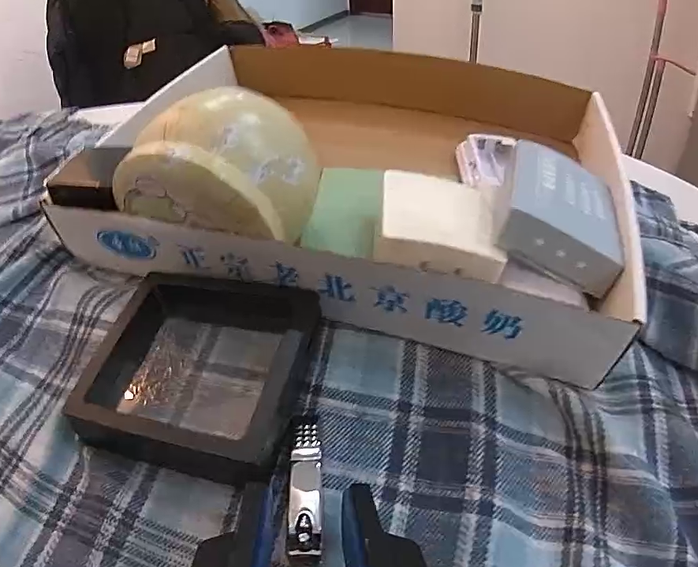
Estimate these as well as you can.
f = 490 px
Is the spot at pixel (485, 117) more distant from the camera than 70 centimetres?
No
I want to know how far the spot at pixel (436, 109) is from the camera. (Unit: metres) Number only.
0.293
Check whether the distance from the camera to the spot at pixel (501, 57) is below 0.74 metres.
No
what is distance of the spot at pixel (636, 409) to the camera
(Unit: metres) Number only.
0.149
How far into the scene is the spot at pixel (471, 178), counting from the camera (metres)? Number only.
0.233
